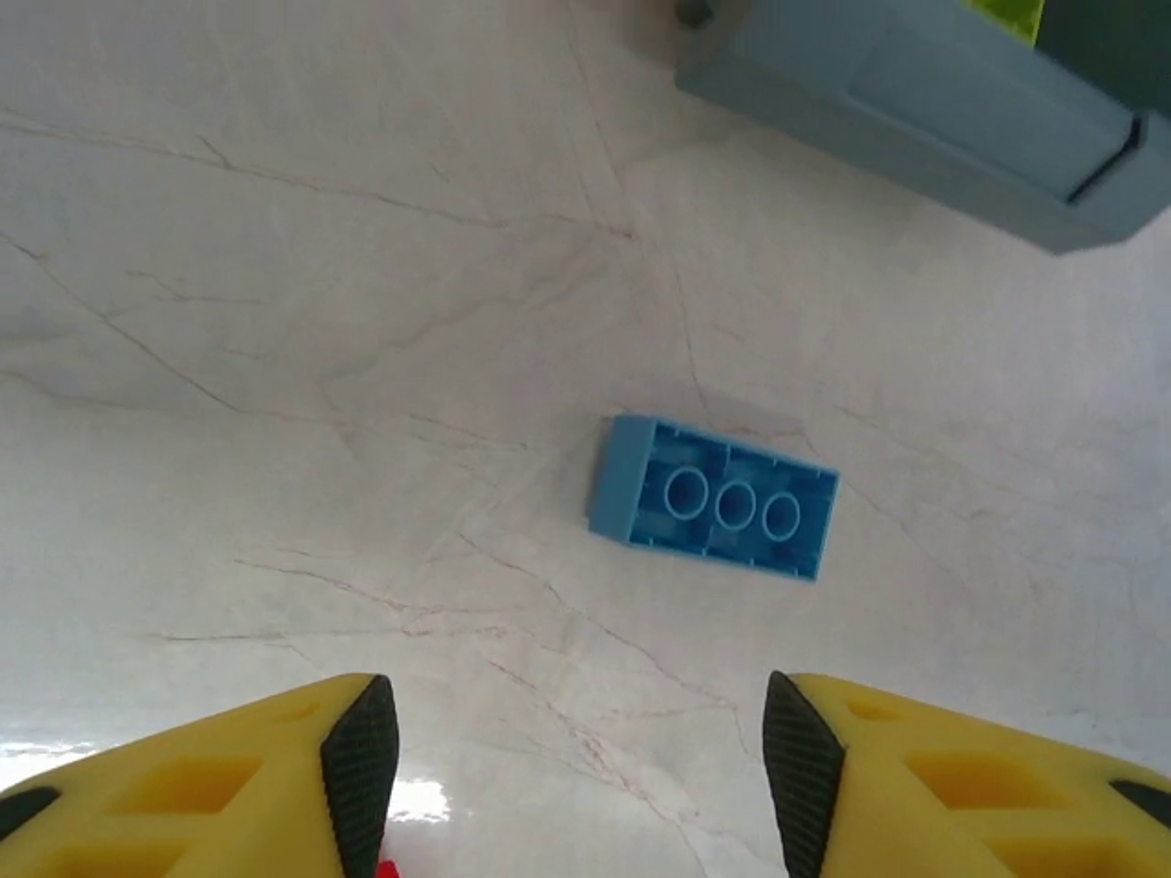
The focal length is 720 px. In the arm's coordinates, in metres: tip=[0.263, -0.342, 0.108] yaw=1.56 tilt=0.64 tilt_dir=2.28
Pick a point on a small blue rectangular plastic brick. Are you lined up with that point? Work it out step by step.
Small blue rectangular plastic brick: at (692, 492)
Going straight down, the gripper lands at: (396, 577)
Gap right in the image ≈ 0.069 m
Gap up in the image ≈ 0.018 m
Image right, in the arm's axes = (cos(yaw), sin(yaw)) = (cos(1.56), sin(1.56)) = (0.011, 1.000)
Image up, in the arm's axes = (-sin(yaw), cos(yaw)) = (-1.000, 0.011)
Move = gap right * image right + gap up * image up = 0.069 * (0.011, 1.000) + 0.018 * (-1.000, 0.011) = (-0.017, 0.069) m
Goal = tip + move = (0.263, -0.342) + (-0.017, 0.069) = (0.246, -0.273) m
Length of the move = sqrt((-0.017)^2 + 0.069^2) = 0.071 m
Lined up (within 0.02 m)? 0.071 >= 0.02, so no
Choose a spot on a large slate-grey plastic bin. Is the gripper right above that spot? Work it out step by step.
Large slate-grey plastic bin: at (921, 92)
Going straight down, the gripper lands at: (396, 577)
Gap right in the image ≈ 0.107 m
Gap up in the image ≈ 0.112 m
Image right, in the arm's axes = (cos(yaw), sin(yaw)) = (cos(1.56), sin(1.56)) = (0.011, 1.000)
Image up, in the arm's axes = (-sin(yaw), cos(yaw)) = (-1.000, 0.011)
Move = gap right * image right + gap up * image up = 0.107 * (0.011, 1.000) + 0.112 * (-1.000, 0.011) = (-0.111, 0.108) m
Goal = tip + move = (0.263, -0.342) + (-0.111, 0.108) = (0.152, -0.234) m
Length of the move = sqrt((-0.111)^2 + 0.108^2) = 0.155 m
Lined up (within 0.02 m)? 0.155 >= 0.02, so no
